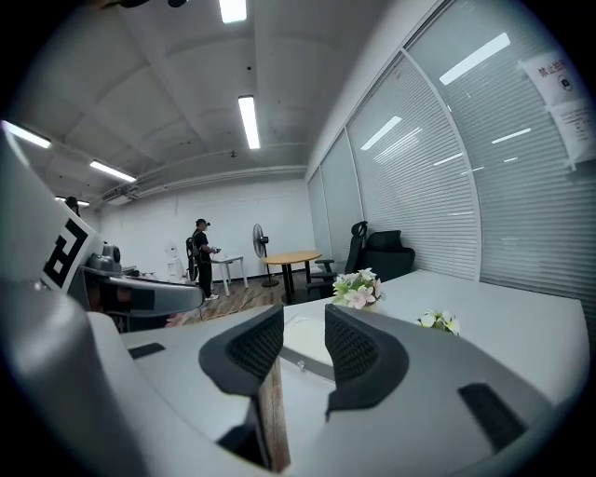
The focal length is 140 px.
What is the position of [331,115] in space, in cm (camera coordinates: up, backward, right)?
(180.2, -169.3, 45.7)

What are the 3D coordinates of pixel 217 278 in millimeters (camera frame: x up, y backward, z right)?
(-1066, -3250, -2167)

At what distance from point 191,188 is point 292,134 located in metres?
3.08

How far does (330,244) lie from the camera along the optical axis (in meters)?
2.59

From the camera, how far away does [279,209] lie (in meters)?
3.54

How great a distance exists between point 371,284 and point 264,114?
3.25 metres

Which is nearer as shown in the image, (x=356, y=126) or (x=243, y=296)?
(x=356, y=126)

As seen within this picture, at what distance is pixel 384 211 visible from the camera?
1.15 meters

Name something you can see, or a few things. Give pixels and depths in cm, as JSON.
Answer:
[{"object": "small knob", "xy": [301, 364], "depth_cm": 27.9}, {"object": "box", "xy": [304, 338], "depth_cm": 33.8}]

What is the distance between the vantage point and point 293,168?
3.26m

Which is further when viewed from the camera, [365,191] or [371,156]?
[365,191]

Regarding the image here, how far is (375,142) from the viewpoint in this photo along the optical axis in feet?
3.54

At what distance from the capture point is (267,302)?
2.22m

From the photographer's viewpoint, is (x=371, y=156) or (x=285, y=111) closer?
(x=371, y=156)

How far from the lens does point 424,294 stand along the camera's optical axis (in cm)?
50.9

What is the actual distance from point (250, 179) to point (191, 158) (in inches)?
65.15

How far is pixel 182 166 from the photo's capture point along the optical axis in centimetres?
285.6

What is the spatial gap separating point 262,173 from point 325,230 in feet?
6.85
